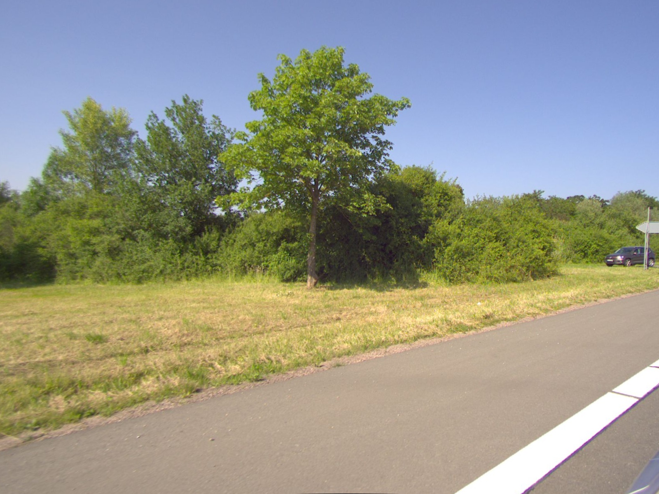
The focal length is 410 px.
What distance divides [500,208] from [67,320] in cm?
1862

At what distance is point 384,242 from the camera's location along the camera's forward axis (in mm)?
18219

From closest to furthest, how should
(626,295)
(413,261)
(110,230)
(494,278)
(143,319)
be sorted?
(143,319)
(626,295)
(494,278)
(413,261)
(110,230)

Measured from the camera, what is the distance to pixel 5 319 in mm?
10733

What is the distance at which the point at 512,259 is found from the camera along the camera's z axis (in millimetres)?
17306

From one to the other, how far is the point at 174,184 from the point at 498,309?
19461 mm

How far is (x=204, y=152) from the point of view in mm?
24888

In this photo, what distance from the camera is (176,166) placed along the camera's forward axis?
21969mm

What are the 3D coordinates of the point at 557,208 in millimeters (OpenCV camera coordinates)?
(40797, -6612, 71052)

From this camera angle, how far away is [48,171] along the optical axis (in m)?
31.4

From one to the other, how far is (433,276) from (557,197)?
6912 cm

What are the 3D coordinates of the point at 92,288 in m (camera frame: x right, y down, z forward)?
(-11.71, 1.96, 20.89)

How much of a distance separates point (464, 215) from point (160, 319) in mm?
13725

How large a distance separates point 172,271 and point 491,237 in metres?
15.8

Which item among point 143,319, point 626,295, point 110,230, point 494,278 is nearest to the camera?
point 143,319

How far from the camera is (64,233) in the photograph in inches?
1003

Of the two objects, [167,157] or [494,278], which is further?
[167,157]

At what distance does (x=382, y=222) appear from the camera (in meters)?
18.5

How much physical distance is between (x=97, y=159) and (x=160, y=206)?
34.9 feet

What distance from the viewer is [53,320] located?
10.2m

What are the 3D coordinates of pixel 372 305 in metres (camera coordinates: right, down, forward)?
(1.17, 1.50, 10.89)

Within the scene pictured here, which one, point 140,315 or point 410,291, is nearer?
point 140,315
